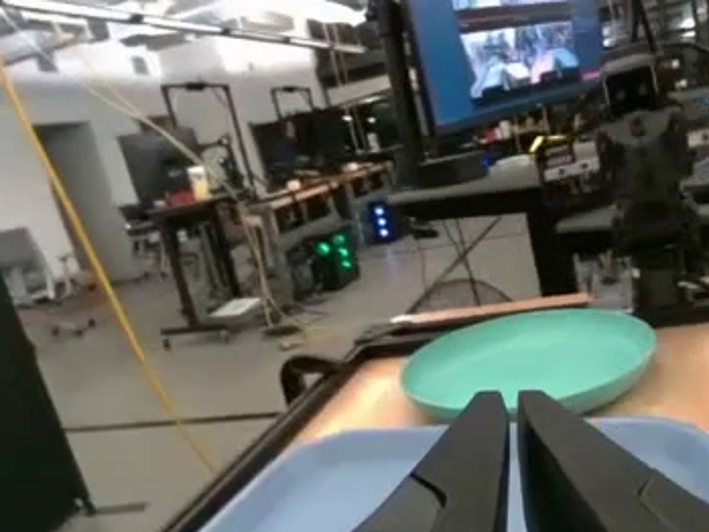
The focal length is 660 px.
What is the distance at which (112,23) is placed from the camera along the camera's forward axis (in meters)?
5.497

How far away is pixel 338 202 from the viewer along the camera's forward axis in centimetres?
512.2

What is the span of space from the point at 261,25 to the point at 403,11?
468.2 centimetres

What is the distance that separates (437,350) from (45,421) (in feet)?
7.417

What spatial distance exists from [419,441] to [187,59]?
18.545 feet

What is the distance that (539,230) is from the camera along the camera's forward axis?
126.6 cm

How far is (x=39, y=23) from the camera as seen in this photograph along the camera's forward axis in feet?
17.477

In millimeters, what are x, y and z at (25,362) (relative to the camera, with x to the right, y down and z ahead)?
(-1203, 362, 2590)

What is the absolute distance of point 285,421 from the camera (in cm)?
69.9

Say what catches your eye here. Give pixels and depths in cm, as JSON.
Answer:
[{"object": "plate", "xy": [529, 364], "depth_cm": 72.2}, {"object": "tray", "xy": [315, 494], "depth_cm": 55.7}]

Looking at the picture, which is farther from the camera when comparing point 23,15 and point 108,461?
point 23,15

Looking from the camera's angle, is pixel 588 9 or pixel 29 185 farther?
pixel 29 185

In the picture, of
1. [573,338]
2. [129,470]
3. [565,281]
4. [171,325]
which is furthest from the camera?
[171,325]

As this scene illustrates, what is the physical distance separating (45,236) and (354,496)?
5854 millimetres

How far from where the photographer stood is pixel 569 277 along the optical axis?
1.228 metres

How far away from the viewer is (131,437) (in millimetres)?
3328

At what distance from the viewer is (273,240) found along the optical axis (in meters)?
4.480

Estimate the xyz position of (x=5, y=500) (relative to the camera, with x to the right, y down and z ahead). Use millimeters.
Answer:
(-1184, 807, 2376)
